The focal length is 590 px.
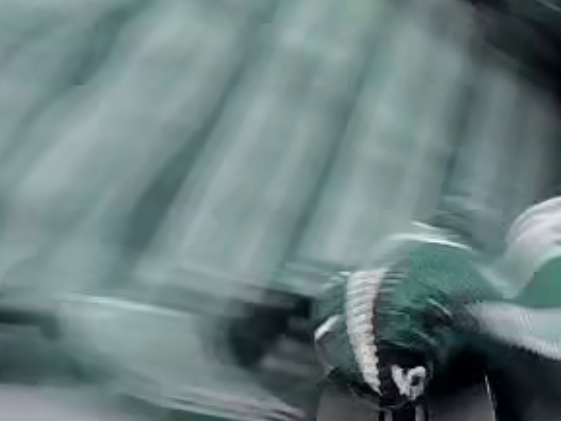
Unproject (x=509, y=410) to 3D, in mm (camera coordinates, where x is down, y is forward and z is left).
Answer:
(24, 67, -28)

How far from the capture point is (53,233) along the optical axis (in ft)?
0.512

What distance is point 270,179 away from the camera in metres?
0.191

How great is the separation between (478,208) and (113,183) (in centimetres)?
11.1

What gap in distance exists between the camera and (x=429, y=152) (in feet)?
0.686

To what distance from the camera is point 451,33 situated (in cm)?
25.2

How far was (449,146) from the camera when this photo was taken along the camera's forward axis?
21.1cm

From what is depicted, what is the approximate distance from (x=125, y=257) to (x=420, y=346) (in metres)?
0.098

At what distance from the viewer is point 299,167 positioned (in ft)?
0.653

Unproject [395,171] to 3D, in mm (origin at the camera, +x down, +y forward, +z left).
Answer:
(-13, 202, -39)

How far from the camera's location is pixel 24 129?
0.587 ft

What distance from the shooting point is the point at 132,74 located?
0.198 meters

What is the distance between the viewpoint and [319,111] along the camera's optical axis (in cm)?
21.8

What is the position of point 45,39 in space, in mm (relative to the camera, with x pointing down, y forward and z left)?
(-47, 197, 67)
